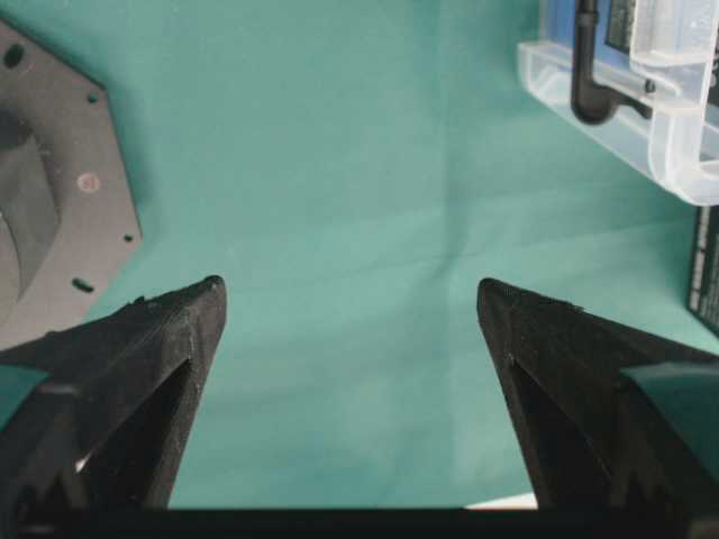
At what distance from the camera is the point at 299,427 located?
50.7 centimetres

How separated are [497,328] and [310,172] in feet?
0.93

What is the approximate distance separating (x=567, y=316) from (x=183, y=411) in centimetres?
7.5

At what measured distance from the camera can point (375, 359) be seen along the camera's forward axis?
0.49 meters

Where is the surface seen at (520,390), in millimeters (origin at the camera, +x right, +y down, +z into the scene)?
(34, 25, 140)

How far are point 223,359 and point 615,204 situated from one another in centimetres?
27.8

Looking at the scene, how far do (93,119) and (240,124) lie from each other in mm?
78

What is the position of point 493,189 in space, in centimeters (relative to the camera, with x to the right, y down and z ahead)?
(9.2, -4.7, 45.0)

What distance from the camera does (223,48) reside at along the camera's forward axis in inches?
14.95

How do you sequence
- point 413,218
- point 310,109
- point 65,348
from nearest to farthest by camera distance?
point 65,348 < point 310,109 < point 413,218

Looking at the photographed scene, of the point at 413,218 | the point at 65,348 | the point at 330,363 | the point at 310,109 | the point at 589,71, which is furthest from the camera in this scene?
the point at 330,363

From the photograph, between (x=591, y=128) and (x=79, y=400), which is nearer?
(x=79, y=400)

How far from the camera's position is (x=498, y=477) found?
56.6 cm

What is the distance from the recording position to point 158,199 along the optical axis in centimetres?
41.0

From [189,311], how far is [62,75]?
261mm

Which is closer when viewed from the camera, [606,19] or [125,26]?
[606,19]

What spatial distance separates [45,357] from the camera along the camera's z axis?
4.21 inches

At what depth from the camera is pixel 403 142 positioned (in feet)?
1.39

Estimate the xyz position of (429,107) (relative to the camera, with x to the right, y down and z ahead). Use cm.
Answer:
(4.8, -9.2, 41.7)

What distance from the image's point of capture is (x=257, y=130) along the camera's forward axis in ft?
1.32

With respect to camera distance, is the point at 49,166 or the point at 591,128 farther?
the point at 49,166

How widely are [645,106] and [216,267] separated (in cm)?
25.8

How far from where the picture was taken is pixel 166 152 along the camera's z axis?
1.308ft
